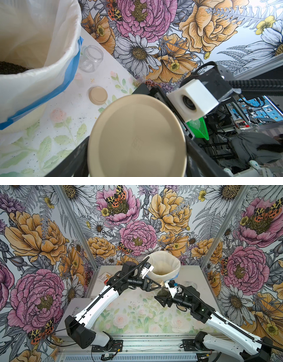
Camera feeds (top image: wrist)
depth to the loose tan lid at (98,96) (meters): 0.458
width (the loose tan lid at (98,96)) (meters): 0.085
